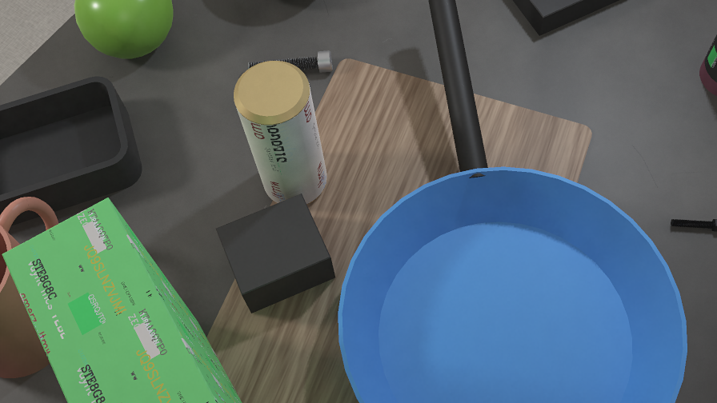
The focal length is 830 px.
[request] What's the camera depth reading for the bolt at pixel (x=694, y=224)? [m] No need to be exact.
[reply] 0.65 meters.
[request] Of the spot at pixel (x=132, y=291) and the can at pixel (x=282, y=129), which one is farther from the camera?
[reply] Looks like the can at pixel (x=282, y=129).
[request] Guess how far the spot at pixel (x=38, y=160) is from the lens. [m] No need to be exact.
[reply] It's about 0.71 meters away.
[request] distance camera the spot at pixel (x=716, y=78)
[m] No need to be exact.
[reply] Roughly 0.69 meters.
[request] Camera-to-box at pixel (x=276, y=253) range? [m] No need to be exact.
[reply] Looks like 0.62 meters.
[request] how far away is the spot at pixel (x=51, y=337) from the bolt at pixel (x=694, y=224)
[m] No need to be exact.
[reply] Looks like 0.48 meters.
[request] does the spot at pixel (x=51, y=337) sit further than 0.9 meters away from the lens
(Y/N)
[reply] N
